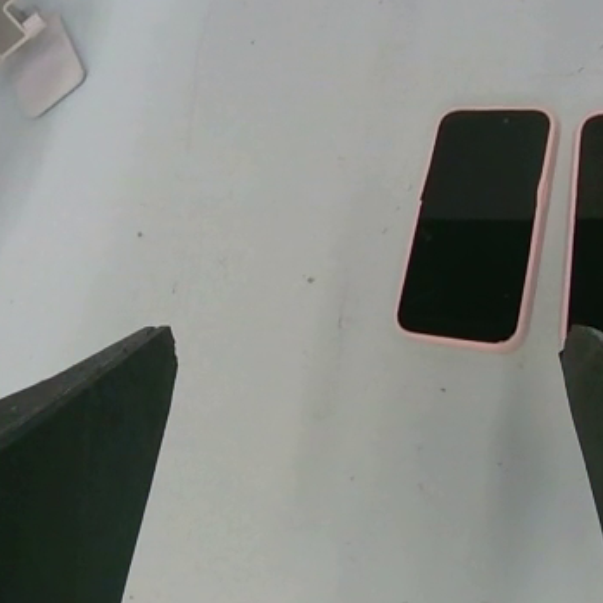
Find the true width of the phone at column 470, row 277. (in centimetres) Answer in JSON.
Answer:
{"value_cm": 7.4}
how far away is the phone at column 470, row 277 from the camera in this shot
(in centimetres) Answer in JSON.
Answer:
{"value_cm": 38.2}
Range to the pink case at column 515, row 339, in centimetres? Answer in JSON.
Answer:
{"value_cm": 36.2}
